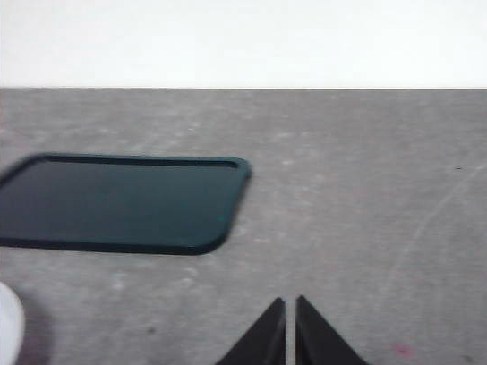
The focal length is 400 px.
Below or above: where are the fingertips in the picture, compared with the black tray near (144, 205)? Below.
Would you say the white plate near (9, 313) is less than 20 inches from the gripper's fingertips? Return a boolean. True
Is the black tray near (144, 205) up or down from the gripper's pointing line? Down.
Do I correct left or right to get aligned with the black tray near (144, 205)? Left.
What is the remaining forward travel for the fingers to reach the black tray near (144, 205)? 25.6 centimeters.
